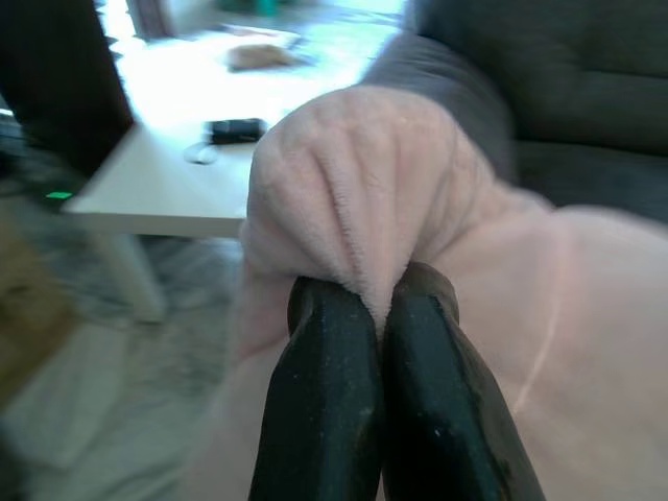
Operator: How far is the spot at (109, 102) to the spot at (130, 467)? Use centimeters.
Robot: 77.1 centimeters
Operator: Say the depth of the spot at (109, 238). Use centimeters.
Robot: 81.2 centimeters
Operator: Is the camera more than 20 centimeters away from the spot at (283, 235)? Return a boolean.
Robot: False
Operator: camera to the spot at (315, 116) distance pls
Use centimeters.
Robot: 8.7 centimeters
